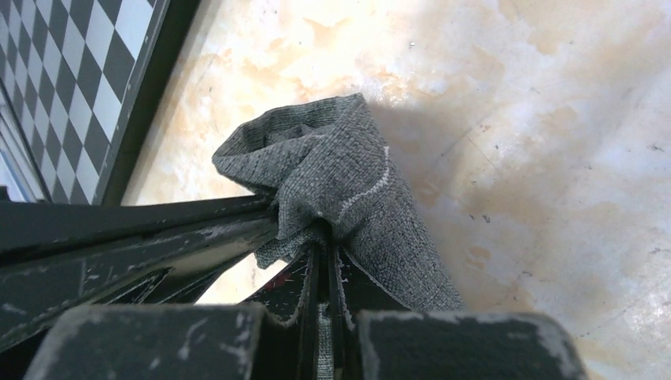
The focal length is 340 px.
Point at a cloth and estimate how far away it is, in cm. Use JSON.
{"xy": [306, 154], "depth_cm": 10.6}
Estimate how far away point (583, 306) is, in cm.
10.7
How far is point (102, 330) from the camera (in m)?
0.032
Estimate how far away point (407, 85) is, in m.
0.133
